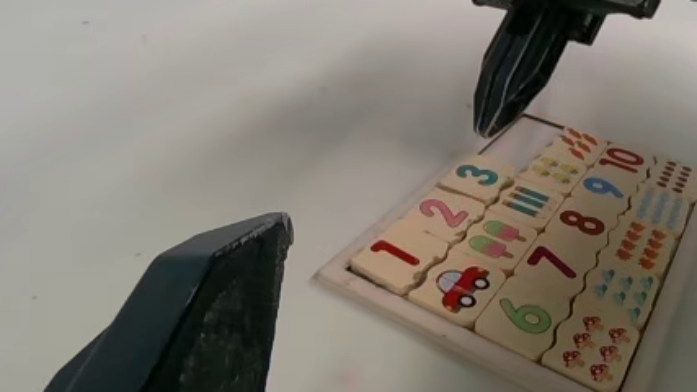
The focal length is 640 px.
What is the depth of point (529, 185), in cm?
32.1
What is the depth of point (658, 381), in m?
0.23
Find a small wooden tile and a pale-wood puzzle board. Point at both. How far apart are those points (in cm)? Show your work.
Small wooden tile: pixel (394, 262), depth ≈ 25.7 cm
Pale-wood puzzle board: pixel (542, 258), depth ≈ 27.2 cm
Gap across the image ≈ 6.2 cm
Depth gap = 27.2 − 25.7 = 1.5 cm
Distance = √(gap across the image² + depth gap²) = √(6.2² + 1.5²) = 6.4 cm
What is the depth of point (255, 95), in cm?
37.1
